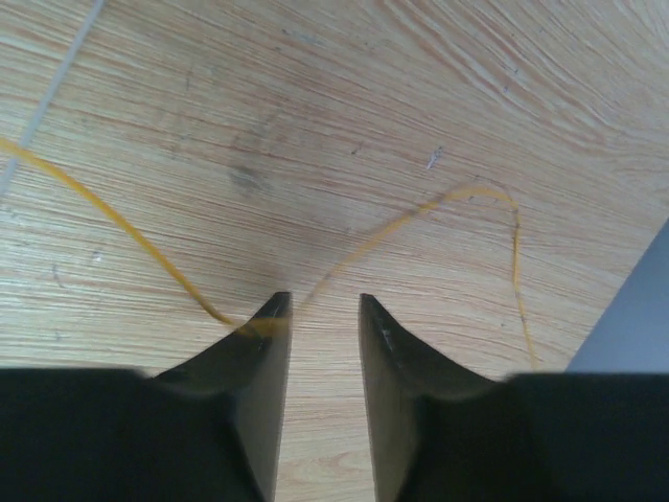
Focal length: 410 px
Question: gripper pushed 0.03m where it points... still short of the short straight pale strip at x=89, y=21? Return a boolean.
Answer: False

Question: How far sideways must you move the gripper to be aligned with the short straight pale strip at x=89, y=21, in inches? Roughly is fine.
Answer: 2in to the left

